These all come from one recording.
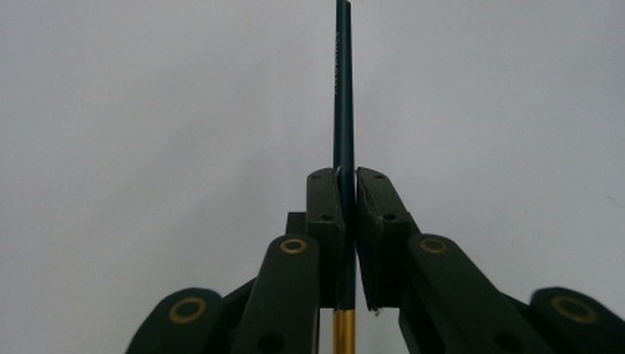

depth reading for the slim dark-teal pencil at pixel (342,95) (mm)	93
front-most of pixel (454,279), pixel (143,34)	pixel (454,279)
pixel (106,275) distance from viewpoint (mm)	145
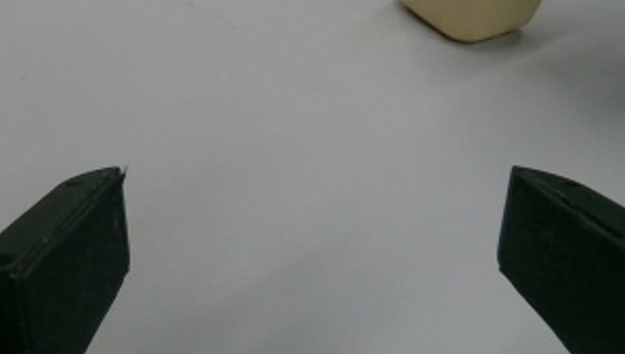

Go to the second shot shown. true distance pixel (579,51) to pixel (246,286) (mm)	305
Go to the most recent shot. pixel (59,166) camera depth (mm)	199
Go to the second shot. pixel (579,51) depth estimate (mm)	344
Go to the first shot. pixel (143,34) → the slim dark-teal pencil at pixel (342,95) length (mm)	153
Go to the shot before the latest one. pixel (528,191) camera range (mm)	157
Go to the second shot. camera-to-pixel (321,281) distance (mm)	184
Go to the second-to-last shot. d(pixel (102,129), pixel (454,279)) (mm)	179
